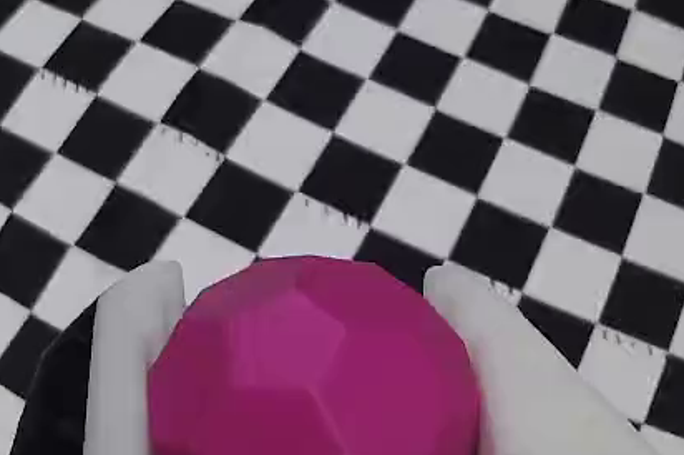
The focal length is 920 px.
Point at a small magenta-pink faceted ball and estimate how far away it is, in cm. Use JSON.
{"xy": [314, 391], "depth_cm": 7.5}
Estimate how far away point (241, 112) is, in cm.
23.6
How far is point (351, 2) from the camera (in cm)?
25.9
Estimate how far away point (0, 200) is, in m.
0.218
